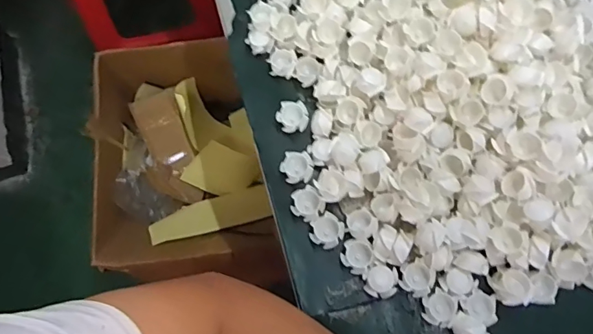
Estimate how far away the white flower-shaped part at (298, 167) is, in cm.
47.3
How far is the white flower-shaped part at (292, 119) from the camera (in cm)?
49.0
